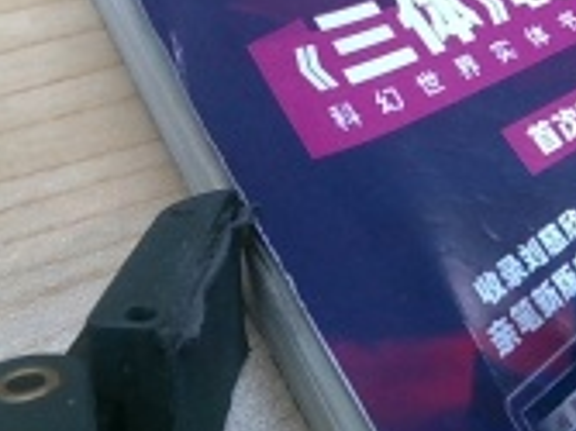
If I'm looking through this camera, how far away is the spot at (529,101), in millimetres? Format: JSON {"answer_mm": 133}
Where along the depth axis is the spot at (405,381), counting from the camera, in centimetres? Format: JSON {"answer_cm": 9.7}
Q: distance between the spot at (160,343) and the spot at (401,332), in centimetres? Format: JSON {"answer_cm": 4.4}
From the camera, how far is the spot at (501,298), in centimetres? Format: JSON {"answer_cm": 10.9}
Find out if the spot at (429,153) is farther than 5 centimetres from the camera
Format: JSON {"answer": true}
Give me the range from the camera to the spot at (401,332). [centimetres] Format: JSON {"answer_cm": 10.1}
